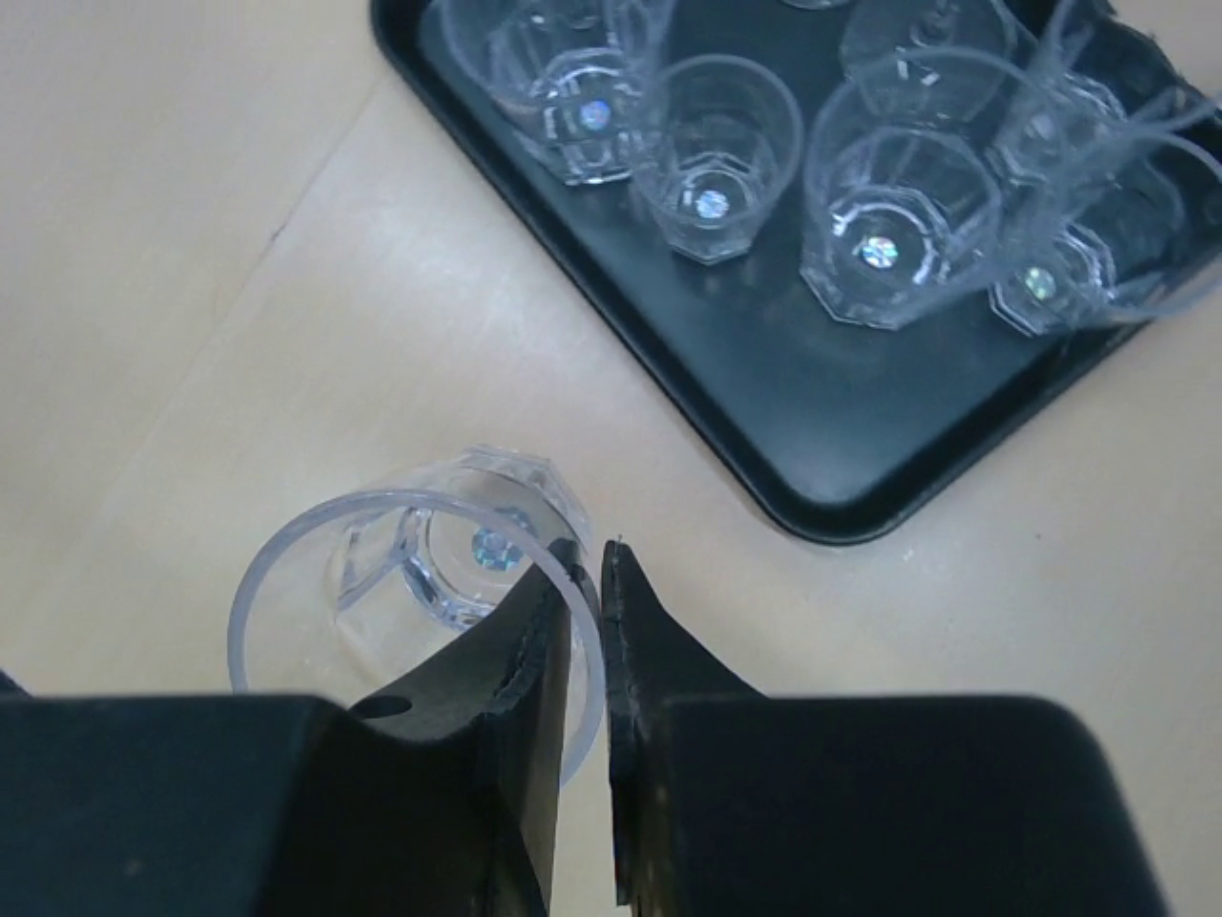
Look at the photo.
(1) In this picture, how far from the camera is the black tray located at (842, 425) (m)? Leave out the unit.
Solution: 0.328
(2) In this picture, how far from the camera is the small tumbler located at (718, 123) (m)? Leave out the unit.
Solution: 0.341
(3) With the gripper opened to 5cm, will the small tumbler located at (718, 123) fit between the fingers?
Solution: No
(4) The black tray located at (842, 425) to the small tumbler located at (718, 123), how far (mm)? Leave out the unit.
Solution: 148
